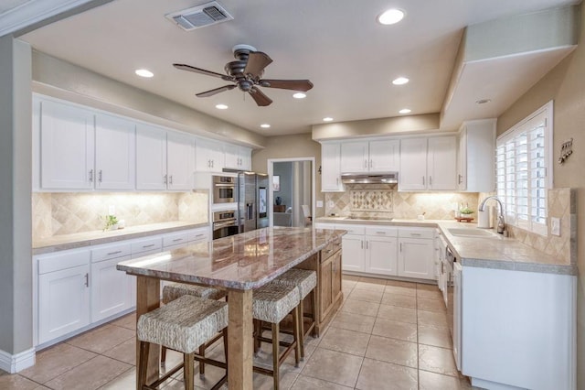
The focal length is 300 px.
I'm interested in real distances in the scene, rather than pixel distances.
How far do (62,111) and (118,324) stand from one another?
2.18m

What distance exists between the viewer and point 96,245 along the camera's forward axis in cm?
293

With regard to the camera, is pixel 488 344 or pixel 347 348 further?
pixel 347 348

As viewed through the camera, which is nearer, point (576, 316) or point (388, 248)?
point (576, 316)

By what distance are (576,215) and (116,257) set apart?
12.6 feet

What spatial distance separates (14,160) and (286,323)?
8.46 feet

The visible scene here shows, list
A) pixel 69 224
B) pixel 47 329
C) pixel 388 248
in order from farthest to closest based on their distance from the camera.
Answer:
pixel 388 248
pixel 69 224
pixel 47 329

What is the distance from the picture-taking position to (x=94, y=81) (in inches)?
111

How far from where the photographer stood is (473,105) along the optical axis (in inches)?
118

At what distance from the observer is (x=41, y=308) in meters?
2.52

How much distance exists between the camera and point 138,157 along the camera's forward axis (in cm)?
361

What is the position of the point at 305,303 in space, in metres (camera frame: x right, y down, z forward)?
(0.13, 1.07, 2.93)

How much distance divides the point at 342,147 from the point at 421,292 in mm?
2517

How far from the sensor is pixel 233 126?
492cm

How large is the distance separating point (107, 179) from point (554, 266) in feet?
13.1

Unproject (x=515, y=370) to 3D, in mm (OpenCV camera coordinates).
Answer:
(1466, 1153, 1958)

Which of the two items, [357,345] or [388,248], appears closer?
[357,345]

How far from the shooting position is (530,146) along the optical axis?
98.6 inches

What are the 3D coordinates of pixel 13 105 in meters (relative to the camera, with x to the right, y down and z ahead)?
(-2.09, -0.67, 2.22)

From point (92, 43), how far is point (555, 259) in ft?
12.0

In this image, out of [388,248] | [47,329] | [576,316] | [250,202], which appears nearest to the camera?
[576,316]

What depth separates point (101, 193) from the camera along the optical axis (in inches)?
142

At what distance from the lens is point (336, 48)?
2359 mm
